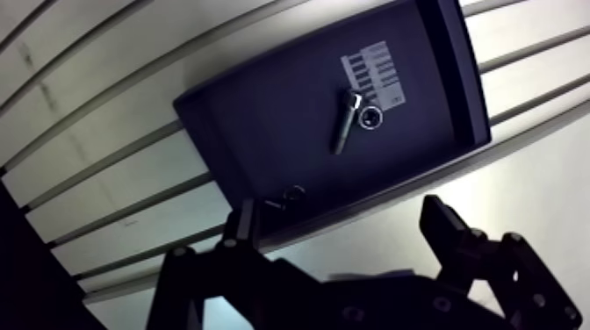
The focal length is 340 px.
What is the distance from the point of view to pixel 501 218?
28.3 centimetres

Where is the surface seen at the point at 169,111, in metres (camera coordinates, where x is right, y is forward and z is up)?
(-0.088, 0.249, 0.044)

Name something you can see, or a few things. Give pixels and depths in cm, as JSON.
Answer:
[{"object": "slotted aluminium table", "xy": [105, 168], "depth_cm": 27.1}, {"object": "single white label", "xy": [372, 75], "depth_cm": 23.3}]

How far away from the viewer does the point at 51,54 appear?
0.224 meters

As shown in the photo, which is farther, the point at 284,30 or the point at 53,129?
the point at 53,129

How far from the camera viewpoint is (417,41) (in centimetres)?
22.2

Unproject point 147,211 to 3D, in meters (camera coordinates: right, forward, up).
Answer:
(-0.123, 0.287, -0.039)

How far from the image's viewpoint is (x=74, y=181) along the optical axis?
0.914 feet

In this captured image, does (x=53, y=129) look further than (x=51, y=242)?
No

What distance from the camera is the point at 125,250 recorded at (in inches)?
12.02

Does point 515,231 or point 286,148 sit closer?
point 286,148

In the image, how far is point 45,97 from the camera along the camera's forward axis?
0.783 ft

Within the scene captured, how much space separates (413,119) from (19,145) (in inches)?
14.15

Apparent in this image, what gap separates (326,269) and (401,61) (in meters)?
0.193

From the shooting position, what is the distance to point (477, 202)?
27.5 cm

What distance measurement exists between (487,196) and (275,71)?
8.75 inches

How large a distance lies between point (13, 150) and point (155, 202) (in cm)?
16.5

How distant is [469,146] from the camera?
0.240 meters
